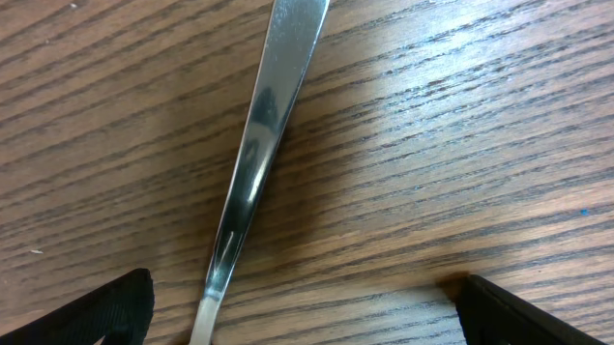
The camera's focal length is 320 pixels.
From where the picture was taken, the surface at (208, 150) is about 95 millimetres away.
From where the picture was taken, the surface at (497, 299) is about 76 millimetres away.
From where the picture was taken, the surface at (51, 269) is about 112 millimetres away.
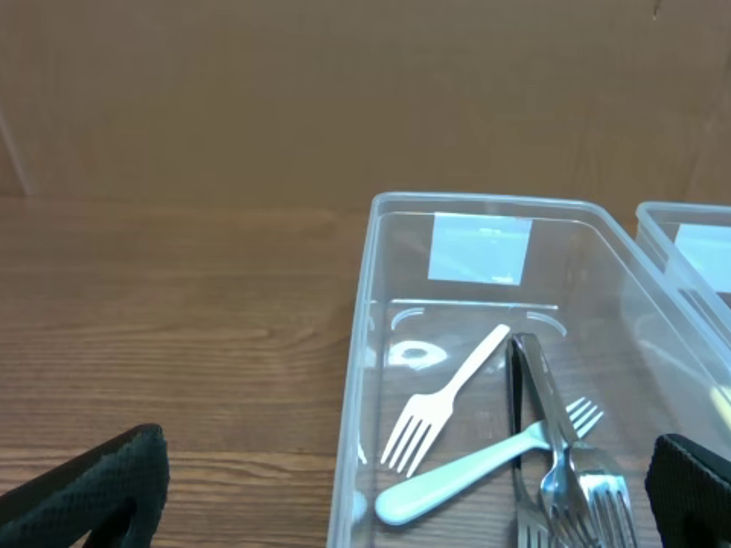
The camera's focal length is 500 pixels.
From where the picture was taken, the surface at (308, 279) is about 471 millimetres away.
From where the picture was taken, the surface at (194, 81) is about 550 millimetres away.
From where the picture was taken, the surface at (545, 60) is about 515 millimetres away.
